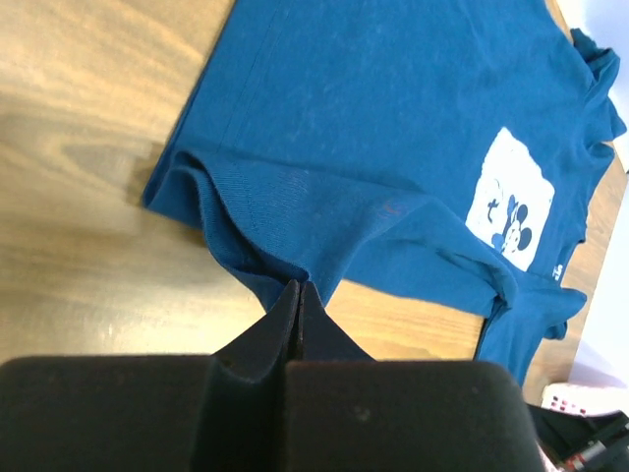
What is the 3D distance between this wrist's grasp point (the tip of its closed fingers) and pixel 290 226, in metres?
0.06

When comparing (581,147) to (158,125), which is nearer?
(158,125)

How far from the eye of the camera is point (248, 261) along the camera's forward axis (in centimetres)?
18.4

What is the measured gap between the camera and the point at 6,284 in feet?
0.46

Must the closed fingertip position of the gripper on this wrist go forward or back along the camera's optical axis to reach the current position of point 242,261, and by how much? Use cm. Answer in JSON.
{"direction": "forward", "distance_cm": 3.3}

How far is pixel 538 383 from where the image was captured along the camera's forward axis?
624 mm

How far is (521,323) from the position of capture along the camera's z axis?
1.598 feet

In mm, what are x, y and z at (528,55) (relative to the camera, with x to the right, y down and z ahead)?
(200, -175, 360)

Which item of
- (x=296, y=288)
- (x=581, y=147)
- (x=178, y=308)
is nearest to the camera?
(x=296, y=288)

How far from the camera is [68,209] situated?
0.15 metres

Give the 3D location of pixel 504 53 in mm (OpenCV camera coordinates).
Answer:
(164, -163, 332)

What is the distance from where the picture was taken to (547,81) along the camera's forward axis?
403mm

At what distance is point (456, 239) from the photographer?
1.039 feet

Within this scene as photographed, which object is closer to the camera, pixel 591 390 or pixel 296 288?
pixel 296 288

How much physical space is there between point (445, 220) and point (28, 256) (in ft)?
0.85

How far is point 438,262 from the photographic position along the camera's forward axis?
1.097 ft

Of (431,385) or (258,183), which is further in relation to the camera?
(258,183)

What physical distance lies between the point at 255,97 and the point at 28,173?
10.1 centimetres

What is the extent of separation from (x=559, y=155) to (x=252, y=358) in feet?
1.69

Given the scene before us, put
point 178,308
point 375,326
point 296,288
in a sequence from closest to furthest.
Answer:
point 296,288 → point 178,308 → point 375,326

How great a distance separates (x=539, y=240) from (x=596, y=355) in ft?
1.53

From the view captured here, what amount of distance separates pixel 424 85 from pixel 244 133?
0.15 metres

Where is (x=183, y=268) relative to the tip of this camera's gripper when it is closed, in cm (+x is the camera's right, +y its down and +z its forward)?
(-5.8, -0.5, 3.5)

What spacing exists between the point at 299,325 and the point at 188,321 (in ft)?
0.36

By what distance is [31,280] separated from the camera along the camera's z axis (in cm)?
14.4

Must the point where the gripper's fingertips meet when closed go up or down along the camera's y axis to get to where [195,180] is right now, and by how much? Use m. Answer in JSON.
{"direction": "up", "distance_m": 0.045}

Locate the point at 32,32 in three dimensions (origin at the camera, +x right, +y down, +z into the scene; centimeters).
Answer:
(-9.7, -7.1, 13.1)
